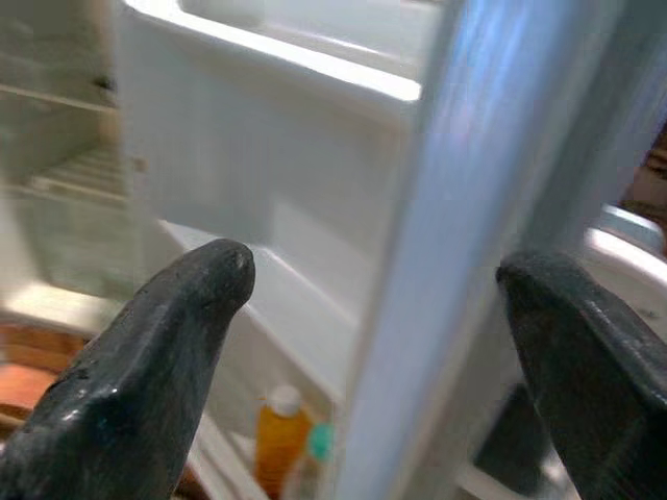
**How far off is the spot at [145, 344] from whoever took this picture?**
6.2 cm.

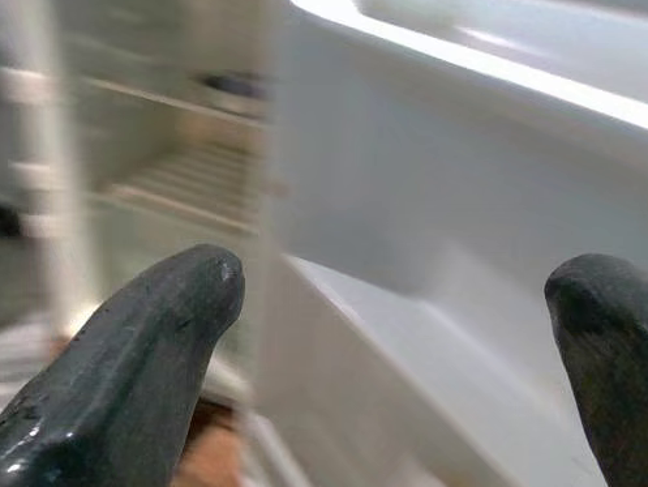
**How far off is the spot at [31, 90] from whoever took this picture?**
69.3 cm.

